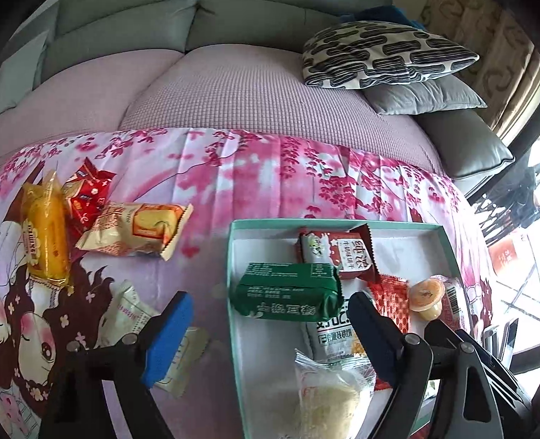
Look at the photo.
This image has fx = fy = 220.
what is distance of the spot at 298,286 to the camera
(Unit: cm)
Around 14.1 centimetres.
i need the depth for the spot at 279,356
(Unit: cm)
Around 15.3 centimetres.
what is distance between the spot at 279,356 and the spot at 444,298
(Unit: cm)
Around 20.1 centimetres.
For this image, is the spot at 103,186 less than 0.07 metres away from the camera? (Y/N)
N.
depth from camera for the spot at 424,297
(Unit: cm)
Around 18.1 centimetres.
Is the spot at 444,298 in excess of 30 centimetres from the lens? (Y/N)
N.
